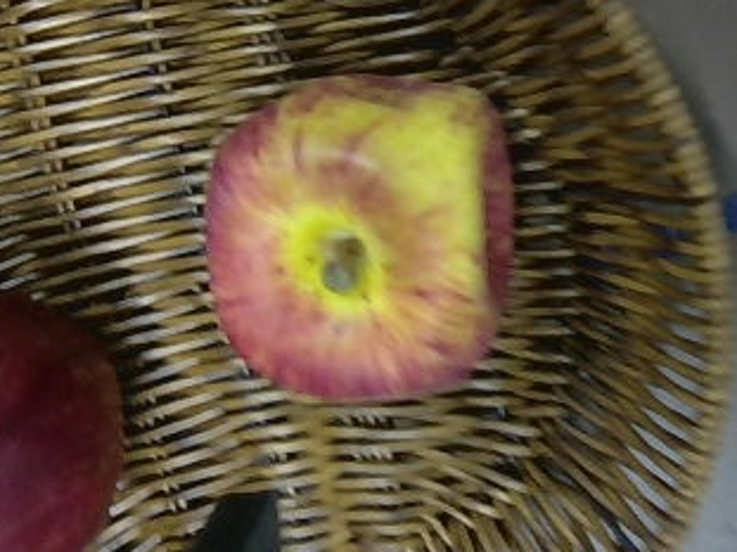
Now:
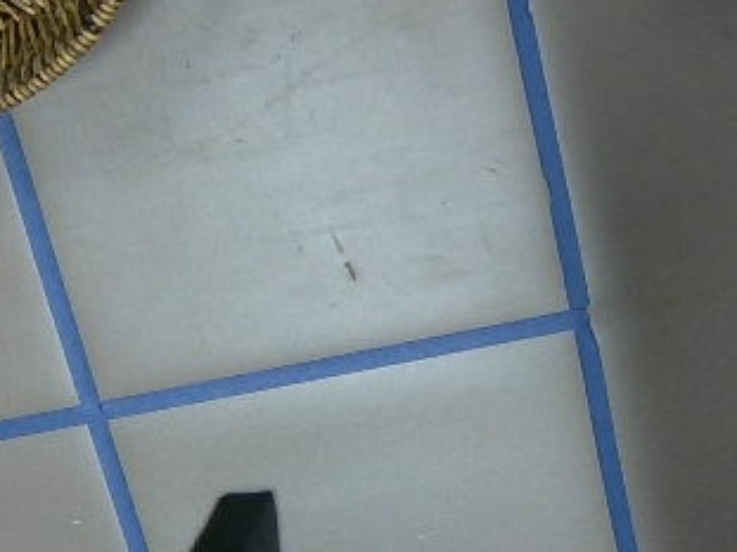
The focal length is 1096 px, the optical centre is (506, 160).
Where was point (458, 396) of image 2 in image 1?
out of view
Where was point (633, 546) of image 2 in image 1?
out of view
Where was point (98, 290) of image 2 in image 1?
out of view
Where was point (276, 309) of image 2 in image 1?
out of view
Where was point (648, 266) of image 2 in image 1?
out of view
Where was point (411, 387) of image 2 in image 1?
out of view
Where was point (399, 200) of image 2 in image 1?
out of view
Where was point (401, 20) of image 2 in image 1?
out of view
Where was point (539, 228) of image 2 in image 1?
out of view
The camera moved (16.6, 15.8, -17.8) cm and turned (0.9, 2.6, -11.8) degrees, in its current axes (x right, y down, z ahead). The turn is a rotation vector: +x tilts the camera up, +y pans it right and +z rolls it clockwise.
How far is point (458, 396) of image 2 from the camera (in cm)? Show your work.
Same point in image 1: out of view, so can't triangulate
Depth ≈ 51.8 cm
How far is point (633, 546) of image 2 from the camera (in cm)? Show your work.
Same point in image 1: out of view, so can't triangulate
Depth ≈ 53.6 cm
